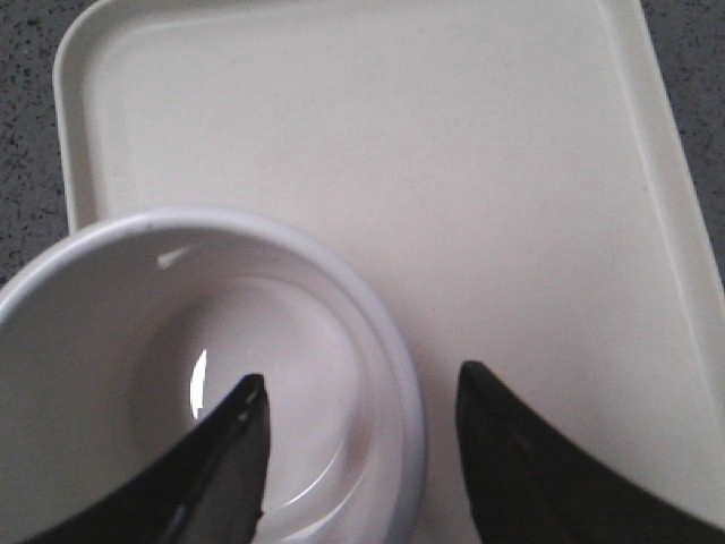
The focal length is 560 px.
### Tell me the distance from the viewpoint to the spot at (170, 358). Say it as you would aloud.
Nineteen centimetres.

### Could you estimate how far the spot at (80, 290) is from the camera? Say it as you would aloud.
Fourteen centimetres.

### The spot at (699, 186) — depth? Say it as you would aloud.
Twenty-two centimetres.

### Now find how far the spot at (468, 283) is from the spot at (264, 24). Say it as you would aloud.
Thirteen centimetres.

